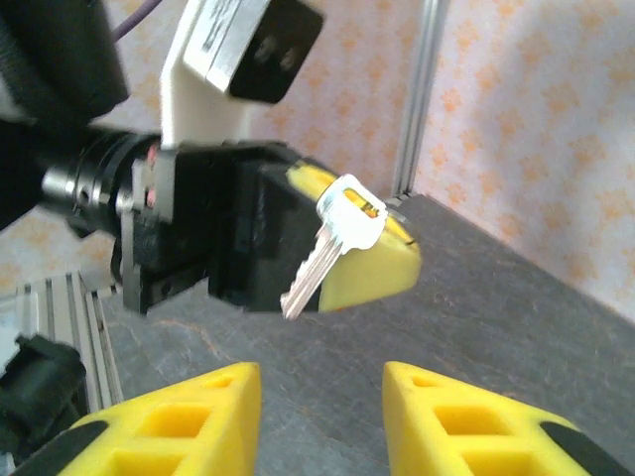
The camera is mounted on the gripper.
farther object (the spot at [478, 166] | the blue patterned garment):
Not visible.
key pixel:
[325, 251]
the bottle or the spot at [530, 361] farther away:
Not in the image.
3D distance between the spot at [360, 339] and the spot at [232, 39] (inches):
19.6
